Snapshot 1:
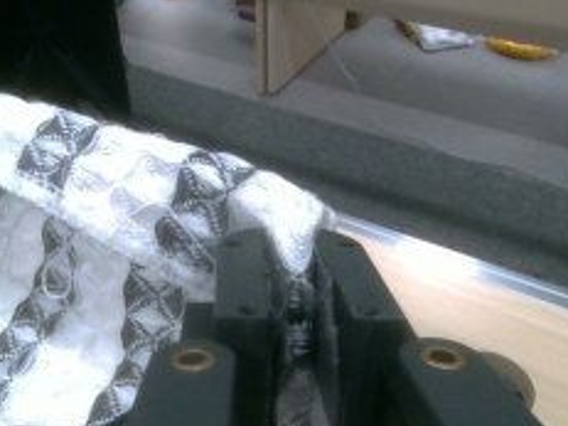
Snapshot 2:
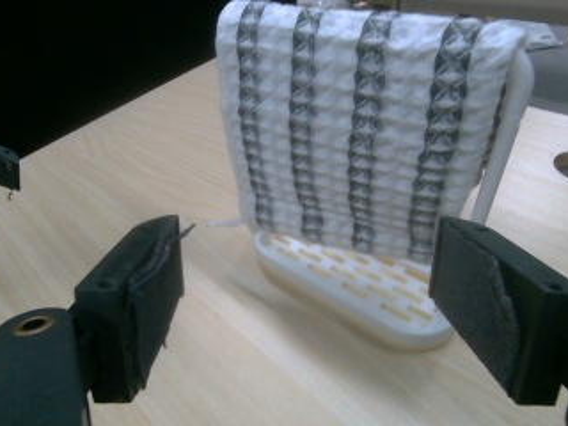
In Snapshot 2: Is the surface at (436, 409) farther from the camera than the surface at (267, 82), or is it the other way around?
Probably the surface at (436, 409).

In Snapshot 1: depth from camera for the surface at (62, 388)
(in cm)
Depth: 15.3 cm.

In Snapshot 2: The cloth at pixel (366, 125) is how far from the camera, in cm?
It's about 18.1 cm away.

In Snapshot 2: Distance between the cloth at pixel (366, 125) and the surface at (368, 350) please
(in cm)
The distance is about 15.8 cm.

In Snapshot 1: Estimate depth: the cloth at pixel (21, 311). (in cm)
About 16.3 cm from the camera.

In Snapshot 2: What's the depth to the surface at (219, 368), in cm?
It's about 26.5 cm away.

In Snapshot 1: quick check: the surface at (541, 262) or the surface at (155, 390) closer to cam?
The surface at (155, 390) is closer to the camera.

